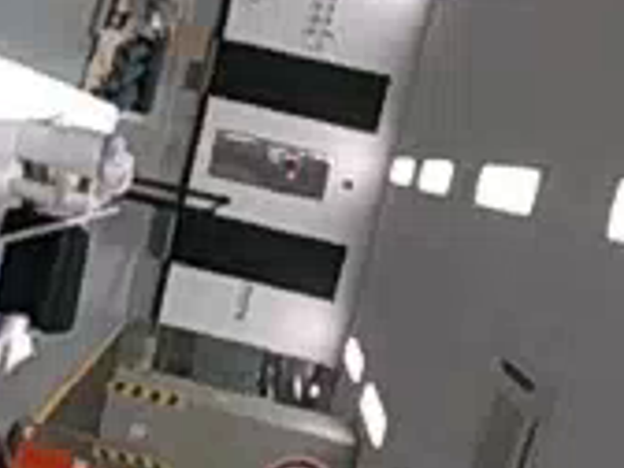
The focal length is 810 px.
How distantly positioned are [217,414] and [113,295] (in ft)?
5.216

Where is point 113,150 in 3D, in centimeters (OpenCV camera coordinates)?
(-36.9, -15.4, 145.5)

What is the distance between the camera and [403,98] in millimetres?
9364

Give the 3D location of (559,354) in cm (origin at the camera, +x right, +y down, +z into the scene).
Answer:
(119.1, 59.1, 407.5)

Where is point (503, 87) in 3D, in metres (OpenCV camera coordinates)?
(1.407, -1.101, 6.188)

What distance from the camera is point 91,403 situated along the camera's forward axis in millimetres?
7427

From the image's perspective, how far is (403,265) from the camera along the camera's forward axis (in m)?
8.082

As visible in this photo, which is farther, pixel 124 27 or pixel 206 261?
pixel 206 261

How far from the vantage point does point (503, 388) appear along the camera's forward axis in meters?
4.555

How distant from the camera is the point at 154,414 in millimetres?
7922

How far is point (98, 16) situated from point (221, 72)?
486.5 cm

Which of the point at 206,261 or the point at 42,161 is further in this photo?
the point at 206,261

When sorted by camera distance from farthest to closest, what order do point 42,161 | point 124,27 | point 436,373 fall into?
point 436,373, point 124,27, point 42,161

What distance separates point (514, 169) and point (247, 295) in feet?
14.725

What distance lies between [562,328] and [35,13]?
292.9 cm

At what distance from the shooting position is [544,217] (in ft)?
15.620

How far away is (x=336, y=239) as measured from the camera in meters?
9.318

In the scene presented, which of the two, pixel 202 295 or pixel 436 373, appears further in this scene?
pixel 202 295

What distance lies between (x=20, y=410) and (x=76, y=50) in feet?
7.912

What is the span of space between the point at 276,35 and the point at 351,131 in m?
1.410

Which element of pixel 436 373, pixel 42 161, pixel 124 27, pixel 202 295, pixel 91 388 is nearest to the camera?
pixel 42 161

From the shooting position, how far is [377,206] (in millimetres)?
9342

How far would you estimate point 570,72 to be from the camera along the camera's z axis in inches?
192.91
